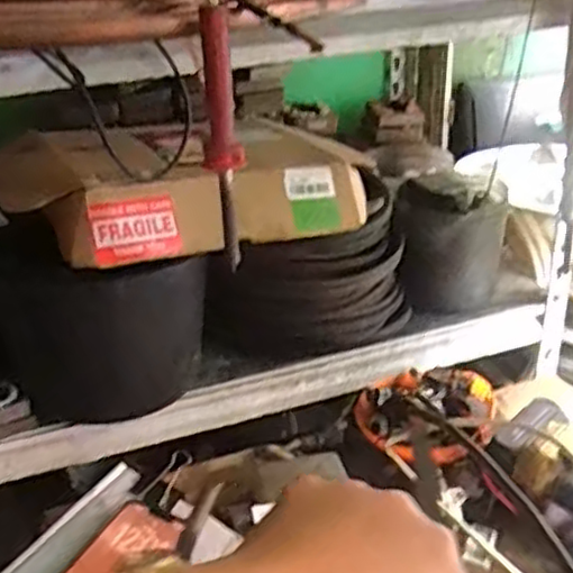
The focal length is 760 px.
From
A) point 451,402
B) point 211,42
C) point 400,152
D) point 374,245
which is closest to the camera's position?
point 211,42

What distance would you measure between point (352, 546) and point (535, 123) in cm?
109.7

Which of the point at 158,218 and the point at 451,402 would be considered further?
the point at 451,402

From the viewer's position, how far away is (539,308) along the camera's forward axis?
0.962 m

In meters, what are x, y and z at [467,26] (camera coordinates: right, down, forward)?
(0.179, -0.257, 0.763)

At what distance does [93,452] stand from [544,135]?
2.880 ft

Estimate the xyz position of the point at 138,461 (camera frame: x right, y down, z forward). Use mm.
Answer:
(-159, 188, 807)

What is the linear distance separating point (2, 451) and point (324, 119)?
646mm

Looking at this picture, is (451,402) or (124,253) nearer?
(124,253)

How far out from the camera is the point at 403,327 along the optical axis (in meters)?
0.926

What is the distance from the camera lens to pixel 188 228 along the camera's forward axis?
665 millimetres

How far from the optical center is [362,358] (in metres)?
0.887

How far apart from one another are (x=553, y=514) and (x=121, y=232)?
509mm

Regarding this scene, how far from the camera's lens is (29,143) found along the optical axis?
2.538 ft

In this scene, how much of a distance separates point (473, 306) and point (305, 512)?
704mm

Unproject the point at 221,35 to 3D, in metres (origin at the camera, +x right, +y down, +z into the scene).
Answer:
(-0.042, -0.163, 0.492)

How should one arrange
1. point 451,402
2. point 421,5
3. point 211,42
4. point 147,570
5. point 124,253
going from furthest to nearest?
point 451,402, point 421,5, point 124,253, point 211,42, point 147,570

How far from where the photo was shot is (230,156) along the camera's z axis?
52.1cm

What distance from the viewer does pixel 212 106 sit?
0.508 m

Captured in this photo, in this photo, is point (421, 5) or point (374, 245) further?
point (374, 245)

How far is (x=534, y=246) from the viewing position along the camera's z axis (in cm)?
102.4

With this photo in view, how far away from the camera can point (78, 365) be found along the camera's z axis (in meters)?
0.756

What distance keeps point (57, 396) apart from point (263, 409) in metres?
0.226
